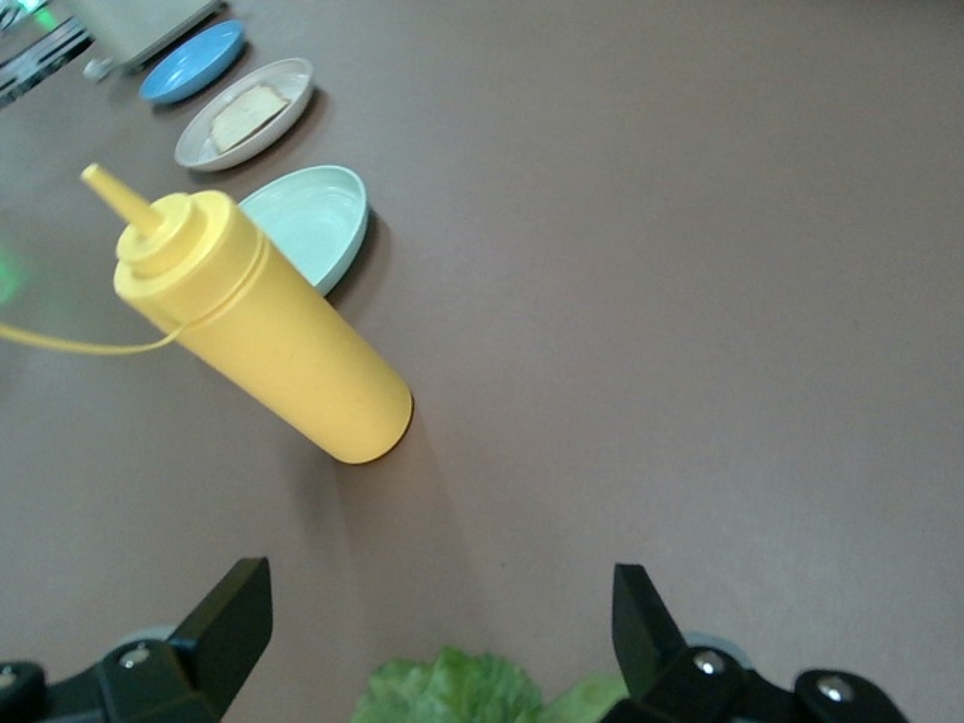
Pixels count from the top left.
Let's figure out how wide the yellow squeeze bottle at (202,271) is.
5.9 centimeters.
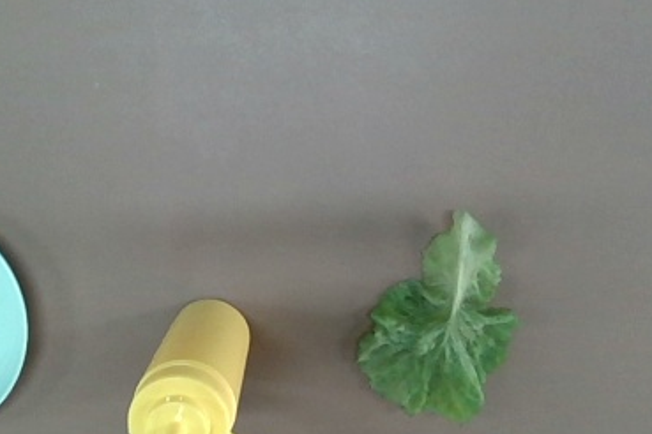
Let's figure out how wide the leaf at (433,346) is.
10.6 centimeters.
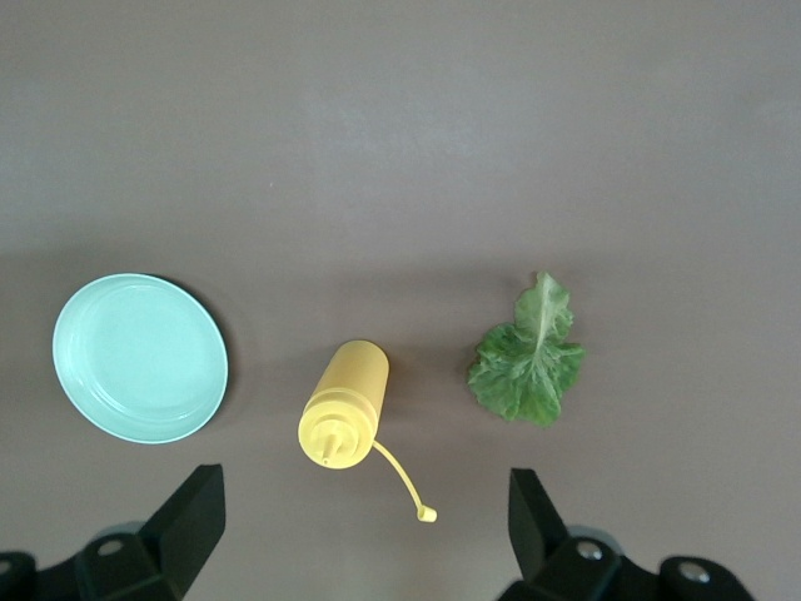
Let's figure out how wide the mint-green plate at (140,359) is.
19.4 centimeters.
